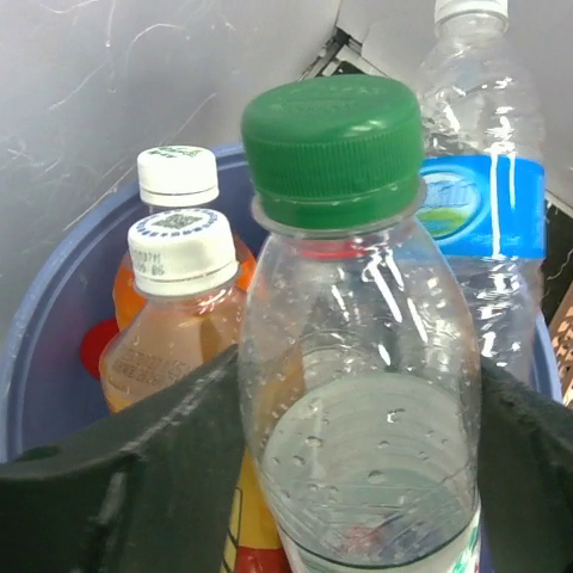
Query: If the camera were centred on the yellow plastic juice bottle at x=180, y=331 and should pan to centre the cap at x=332, y=128, which pan direction would be an error, left or right? Answer in JSON.
Result: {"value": "left"}
Query: If the cap at x=332, y=128 drifted to the left in the image, would it gain clearance from the yellow plastic juice bottle at x=180, y=331? Answer in JSON.
Result: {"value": "no"}
